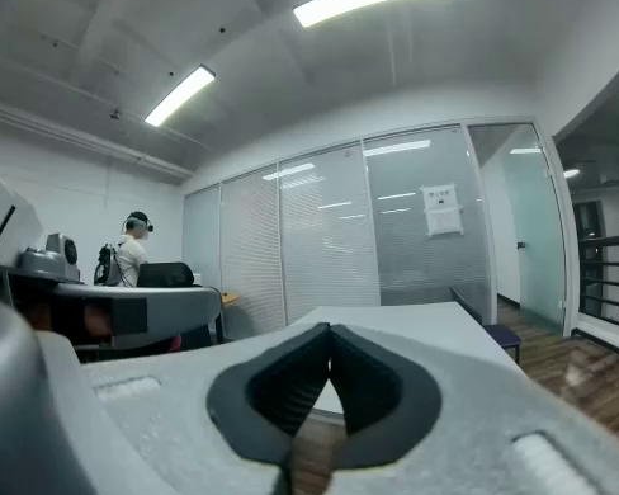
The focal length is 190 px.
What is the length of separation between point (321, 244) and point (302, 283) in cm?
51.6

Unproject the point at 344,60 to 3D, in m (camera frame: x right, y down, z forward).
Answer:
(0.420, -2.468, 1.851)

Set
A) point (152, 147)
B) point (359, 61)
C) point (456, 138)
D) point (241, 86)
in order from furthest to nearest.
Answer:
point (152, 147) → point (241, 86) → point (359, 61) → point (456, 138)

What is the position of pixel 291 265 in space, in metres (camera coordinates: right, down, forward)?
(-0.221, 0.222, 2.317)

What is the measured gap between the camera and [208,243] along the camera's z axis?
9.880 feet

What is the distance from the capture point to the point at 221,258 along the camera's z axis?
2.865 meters

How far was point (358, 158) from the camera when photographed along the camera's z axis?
197.9 centimetres

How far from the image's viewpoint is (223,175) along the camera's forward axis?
9.603 feet

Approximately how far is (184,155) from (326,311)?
4.360 metres

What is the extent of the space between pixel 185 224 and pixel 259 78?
9.285 ft

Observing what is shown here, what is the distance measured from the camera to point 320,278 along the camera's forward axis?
2.154m

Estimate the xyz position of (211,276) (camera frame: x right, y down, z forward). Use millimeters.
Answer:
(-1592, 478, 2981)

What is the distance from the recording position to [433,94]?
5.183 ft

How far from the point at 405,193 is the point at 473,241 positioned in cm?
83.9

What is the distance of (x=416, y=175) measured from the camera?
1.714 meters

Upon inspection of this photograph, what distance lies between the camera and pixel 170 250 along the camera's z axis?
3225 mm

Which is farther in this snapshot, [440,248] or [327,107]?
[327,107]

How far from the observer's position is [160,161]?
269.3 cm

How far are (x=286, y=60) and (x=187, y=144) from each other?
8.671ft

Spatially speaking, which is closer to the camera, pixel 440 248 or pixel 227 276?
pixel 440 248

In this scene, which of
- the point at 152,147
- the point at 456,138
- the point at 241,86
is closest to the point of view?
the point at 456,138

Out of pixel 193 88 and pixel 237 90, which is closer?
pixel 193 88

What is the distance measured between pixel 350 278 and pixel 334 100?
89.52 inches
